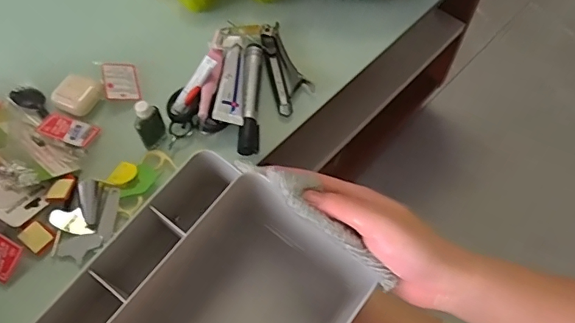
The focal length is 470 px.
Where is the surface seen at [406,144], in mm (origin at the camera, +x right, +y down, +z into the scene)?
(254, -36, 1001)

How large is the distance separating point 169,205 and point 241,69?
0.166 metres

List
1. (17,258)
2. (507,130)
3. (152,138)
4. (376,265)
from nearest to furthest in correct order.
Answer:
1. (376,265)
2. (17,258)
3. (152,138)
4. (507,130)

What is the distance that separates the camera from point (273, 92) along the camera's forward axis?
48.3 centimetres

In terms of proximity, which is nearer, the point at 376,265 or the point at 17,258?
the point at 376,265

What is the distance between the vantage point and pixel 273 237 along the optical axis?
0.398 meters

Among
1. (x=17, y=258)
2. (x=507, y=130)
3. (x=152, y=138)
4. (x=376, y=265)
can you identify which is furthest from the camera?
(x=507, y=130)

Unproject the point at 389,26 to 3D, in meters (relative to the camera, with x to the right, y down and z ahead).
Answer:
(0.122, -0.162, 0.565)

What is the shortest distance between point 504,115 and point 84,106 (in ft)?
2.719

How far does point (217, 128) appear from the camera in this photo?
0.450 m

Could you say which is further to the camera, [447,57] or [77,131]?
[447,57]

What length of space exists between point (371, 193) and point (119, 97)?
0.292 meters

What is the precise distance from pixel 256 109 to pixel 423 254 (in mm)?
240

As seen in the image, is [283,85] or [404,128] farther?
[404,128]

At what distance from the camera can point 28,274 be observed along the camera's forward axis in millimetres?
400

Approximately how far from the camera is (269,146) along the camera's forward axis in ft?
1.514

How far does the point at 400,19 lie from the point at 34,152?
42.8cm

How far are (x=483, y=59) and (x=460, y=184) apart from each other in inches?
10.35

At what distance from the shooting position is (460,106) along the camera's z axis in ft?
3.166

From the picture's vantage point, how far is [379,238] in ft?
0.972

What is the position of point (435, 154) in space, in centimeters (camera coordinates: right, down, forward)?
(31.4, -1.4, 99.6)

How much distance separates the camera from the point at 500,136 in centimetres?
97.4

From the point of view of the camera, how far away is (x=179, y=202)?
0.399m
